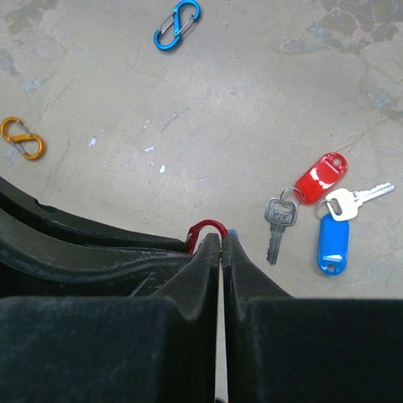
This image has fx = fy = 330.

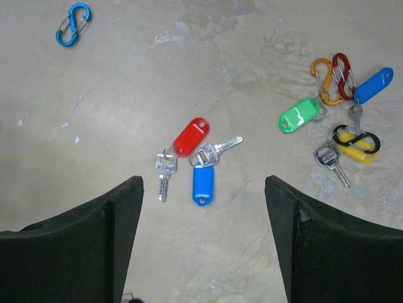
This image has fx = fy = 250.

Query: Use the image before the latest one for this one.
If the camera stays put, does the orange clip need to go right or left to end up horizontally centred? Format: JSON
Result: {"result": "right"}
